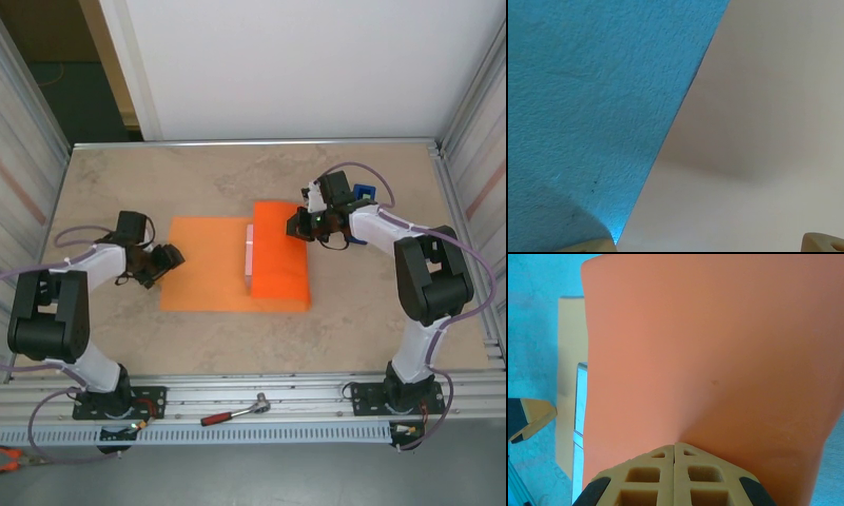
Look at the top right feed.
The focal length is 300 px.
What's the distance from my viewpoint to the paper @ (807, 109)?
Close to 10.8 cm.
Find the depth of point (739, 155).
10.2 cm.
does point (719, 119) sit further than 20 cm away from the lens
No
